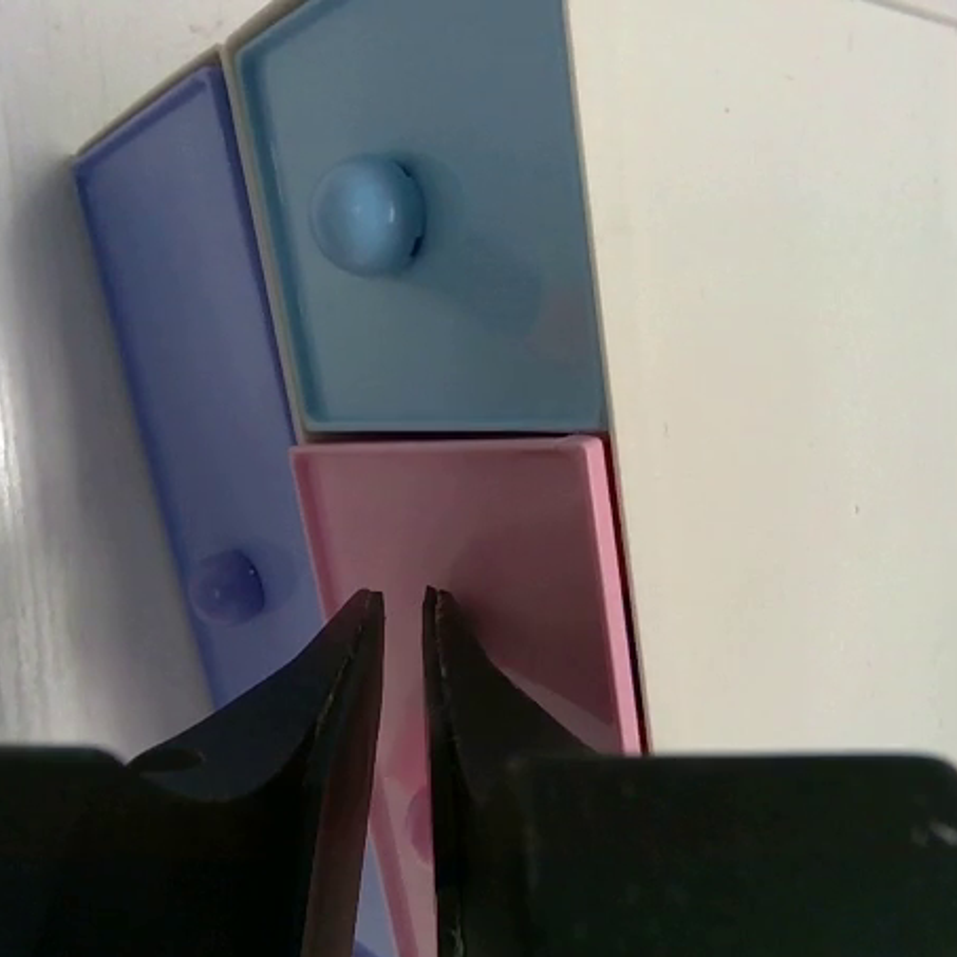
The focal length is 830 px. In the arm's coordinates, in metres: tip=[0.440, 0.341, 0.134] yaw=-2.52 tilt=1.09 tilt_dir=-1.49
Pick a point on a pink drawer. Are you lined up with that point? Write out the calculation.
Pink drawer: pixel (503, 522)
Where the gripper would land, going straight down: (401, 611)
Gap right in the image ≈ 0.001 m
Gap up in the image ≈ 0.017 m
Image right, in the arm's axes = (cos(yaw), sin(yaw)) = (cos(-2.52), sin(-2.52)) = (-0.813, -0.582)
Image up, in the arm's axes = (-sin(yaw), cos(yaw)) = (0.582, -0.813)
Move = gap right * image right + gap up * image up = 0.001 * (-0.813, -0.582) + 0.017 * (0.582, -0.813) = (0.009, -0.014) m
New position = tip + move = (0.440, 0.341) + (0.009, -0.014) = (0.449, 0.327) m
Length of the move = sqrt(0.009^2 + (-0.014)^2) = 0.017 m
Lined up (within 0.02 m)? 0.017 < 0.02, so yes
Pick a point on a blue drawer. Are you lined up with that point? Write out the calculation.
Blue drawer: pixel (408, 125)
Where the gripper would land, going straight down: (401, 611)
Gap right in the image ≈ -0.012 m
Gap up in the image ≈ 0.079 m
Image right, in the arm's axes = (cos(yaw), sin(yaw)) = (cos(-2.52), sin(-2.52)) = (-0.813, -0.582)
Image up, in the arm's axes = (-sin(yaw), cos(yaw)) = (0.582, -0.813)
Move = gap right * image right + gap up * image up = -0.012 * (-0.813, -0.582) + 0.079 * (0.582, -0.813) = (0.056, -0.057) m
New position = tip + move = (0.440, 0.341) + (0.056, -0.057) = (0.496, 0.284) m
Length of the move = sqrt(0.056^2 + (-0.057)^2) = 0.080 m
Lined up (within 0.02 m)? 0.080 >= 0.02, so no
